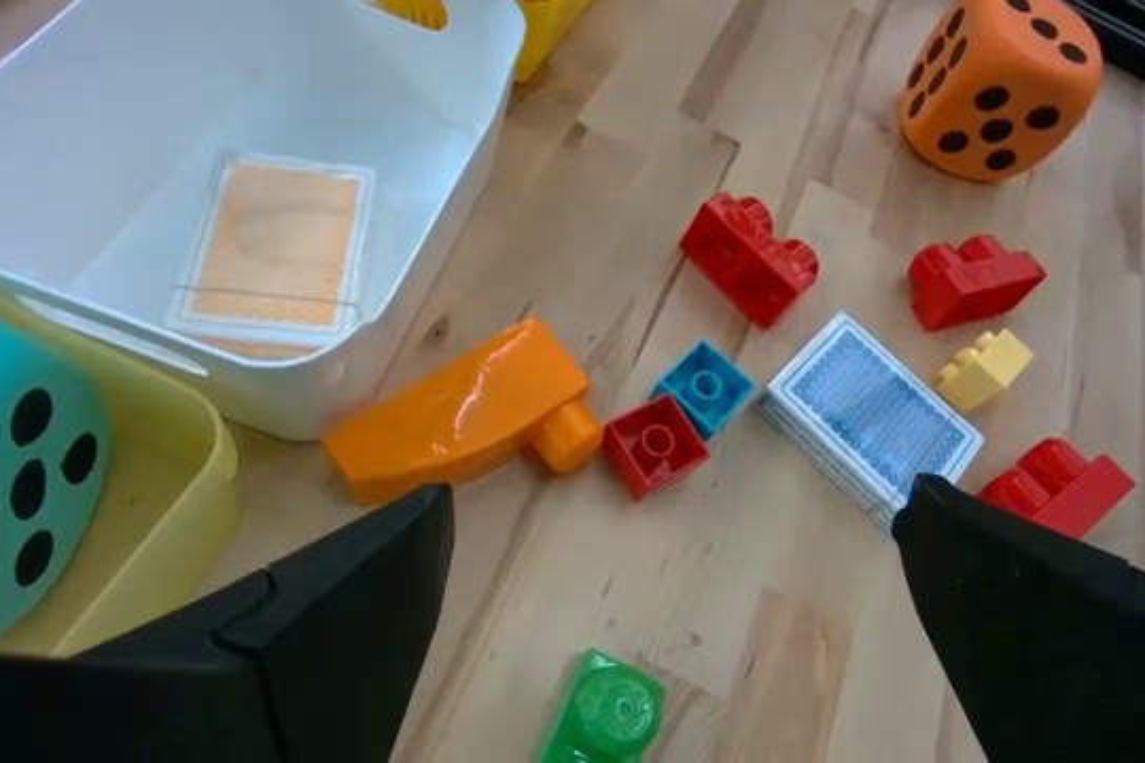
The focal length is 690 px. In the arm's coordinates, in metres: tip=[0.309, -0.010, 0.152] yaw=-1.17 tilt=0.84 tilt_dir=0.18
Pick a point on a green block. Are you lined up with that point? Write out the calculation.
Green block: pixel (609, 711)
Spot straight below the gripper: (537, 634)
Error right in the picture ~ 0.020 m
Error up in the picture ~ -0.026 m
Picture right, in the arm's axes = (cos(yaw), sin(yaw)) = (cos(-1.17), sin(-1.17)) = (0.390, -0.921)
Picture up, in the arm's axes = (-sin(yaw), cos(yaw)) = (0.921, 0.390)
Move = error right * picture right + error up * picture up = 0.020 * (0.390, -0.921) + (-0.026) * (0.921, 0.390) = (-0.016, -0.029) m
Goal = tip + move = (0.309, -0.010) + (-0.016, -0.029) = (0.293, -0.039) m
Distance to move = sqrt((-0.016)**2 + (-0.029)**2) = 0.033 m
Lined up (within 0.02 m)? 0.033 >= 0.02, so no
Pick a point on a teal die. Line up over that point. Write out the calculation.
Teal die: pixel (7, 499)
Spot straight below the gripper: (537, 634)
Error right in the picture ~ -0.157 m
Error up in the picture ~ 0.025 m
Picture right, in the arm's axes = (cos(yaw), sin(yaw)) = (cos(-1.17), sin(-1.17)) = (0.390, -0.921)
Picture up, in the arm's axes = (-sin(yaw), cos(yaw)) = (0.921, 0.390)
Move = error right * picture right + error up * picture up = -0.157 * (0.390, -0.921) + 0.025 * (0.921, 0.390) = (-0.038, 0.154) m
Goal = tip + move = (0.309, -0.010) + (-0.038, 0.154) = (0.271, 0.144) m
Distance to move = sqrt((-0.038)**2 + 0.154**2) = 0.159 m
Lined up before moving (within 0.02 m)? 0.159 >= 0.02, so no
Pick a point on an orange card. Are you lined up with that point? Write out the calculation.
Orange card: pixel (278, 242)
Spot straight below the gripper: (537, 634)
Error right in the picture ~ -0.115 m
Error up in the picture ~ 0.143 m
Picture right, in the arm's axes = (cos(yaw), sin(yaw)) = (cos(-1.17), sin(-1.17)) = (0.390, -0.921)
Picture up, in the arm's axes = (-sin(yaw), cos(yaw)) = (0.921, 0.390)
Move = error right * picture right + error up * picture up = -0.115 * (0.390, -0.921) + 0.143 * (0.921, 0.390) = (0.087, 0.162) m
Goal = tip + move = (0.309, -0.010) + (0.087, 0.162) = (0.396, 0.152) m
Distance to move = sqrt(0.087**2 + 0.162**2) = 0.184 m
Lined up (within 0.02 m)? 0.184 >= 0.02, so no
